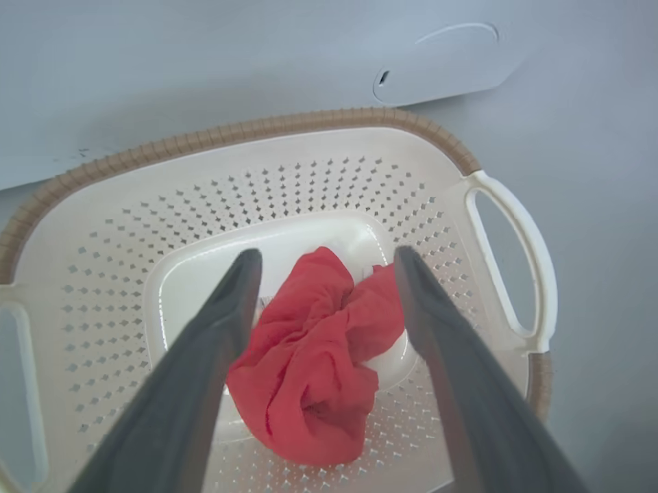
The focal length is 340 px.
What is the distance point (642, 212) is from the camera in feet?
1.271

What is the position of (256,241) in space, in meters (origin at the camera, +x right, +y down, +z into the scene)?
(-0.076, -0.005, 0.351)

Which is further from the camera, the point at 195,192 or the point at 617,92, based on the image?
the point at 617,92

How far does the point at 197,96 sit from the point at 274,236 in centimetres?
14.9

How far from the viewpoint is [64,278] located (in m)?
0.211

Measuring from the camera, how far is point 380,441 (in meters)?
0.263

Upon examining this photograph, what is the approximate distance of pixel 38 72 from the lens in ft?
0.656

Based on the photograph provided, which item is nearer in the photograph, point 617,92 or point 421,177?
point 421,177

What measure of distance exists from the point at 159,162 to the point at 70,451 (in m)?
0.176

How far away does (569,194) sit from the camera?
1.269 feet

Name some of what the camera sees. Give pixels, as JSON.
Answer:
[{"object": "garment", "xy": [311, 370]}]

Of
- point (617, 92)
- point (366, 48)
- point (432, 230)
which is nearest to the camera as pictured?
point (366, 48)

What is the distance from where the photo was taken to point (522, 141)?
0.394 meters

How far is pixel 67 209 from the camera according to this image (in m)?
0.202

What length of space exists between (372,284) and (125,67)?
261 millimetres

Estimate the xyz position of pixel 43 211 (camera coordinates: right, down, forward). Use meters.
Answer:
(-0.162, -0.020, 0.188)

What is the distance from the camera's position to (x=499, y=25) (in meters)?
0.252

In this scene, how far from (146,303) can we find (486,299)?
28.5 cm
